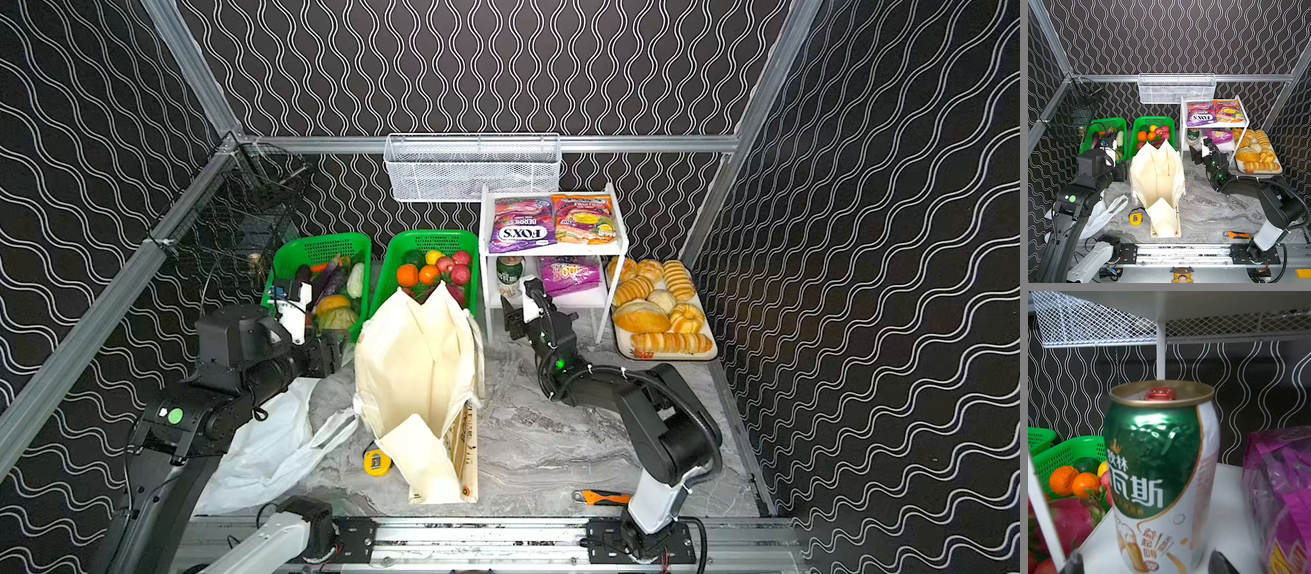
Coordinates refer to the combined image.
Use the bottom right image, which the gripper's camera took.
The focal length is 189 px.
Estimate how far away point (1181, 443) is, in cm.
8.3
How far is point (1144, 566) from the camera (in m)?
0.123
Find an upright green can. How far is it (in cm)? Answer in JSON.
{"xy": [1158, 478], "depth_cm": 8.9}
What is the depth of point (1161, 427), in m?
0.081
